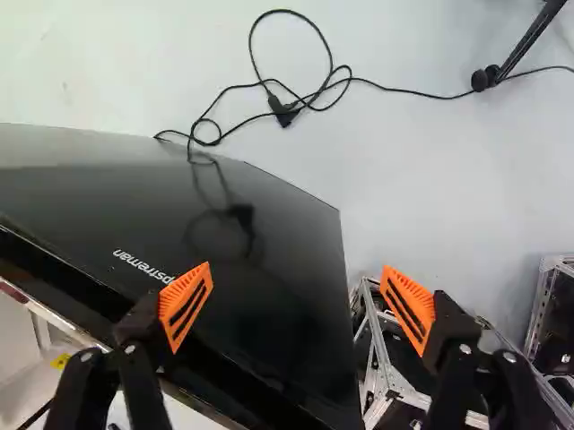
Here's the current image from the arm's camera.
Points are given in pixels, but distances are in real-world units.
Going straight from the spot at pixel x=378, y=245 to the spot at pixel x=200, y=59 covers 105 cm.
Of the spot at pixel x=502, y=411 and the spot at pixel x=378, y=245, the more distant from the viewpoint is the spot at pixel x=378, y=245.
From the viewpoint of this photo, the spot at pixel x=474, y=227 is 84 cm away.
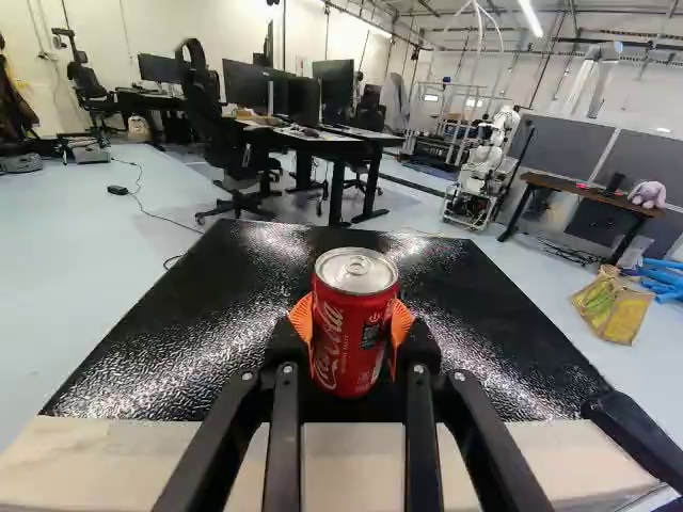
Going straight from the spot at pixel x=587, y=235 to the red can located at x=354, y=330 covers 349 cm.
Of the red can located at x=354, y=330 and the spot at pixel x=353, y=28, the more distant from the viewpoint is the spot at pixel x=353, y=28.
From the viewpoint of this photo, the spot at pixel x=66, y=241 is 165 cm away.
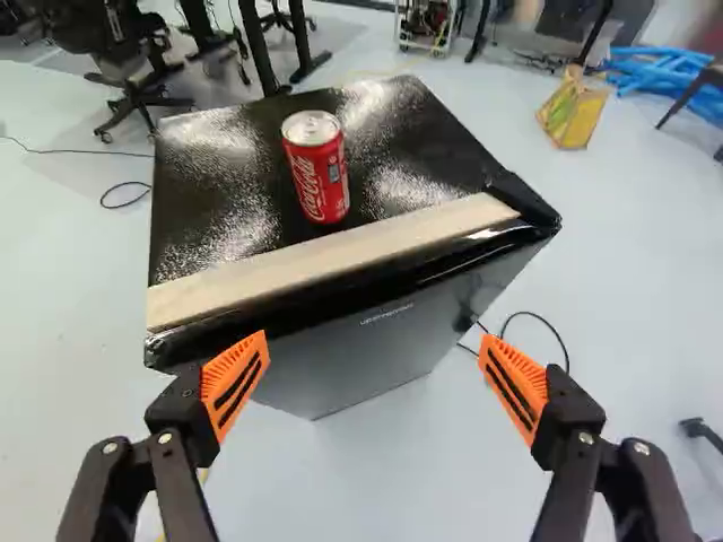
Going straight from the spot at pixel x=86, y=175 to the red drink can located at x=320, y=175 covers 213 cm.
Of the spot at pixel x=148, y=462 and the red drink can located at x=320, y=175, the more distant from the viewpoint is the red drink can located at x=320, y=175.
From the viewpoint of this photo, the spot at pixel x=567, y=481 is 9 cm away.
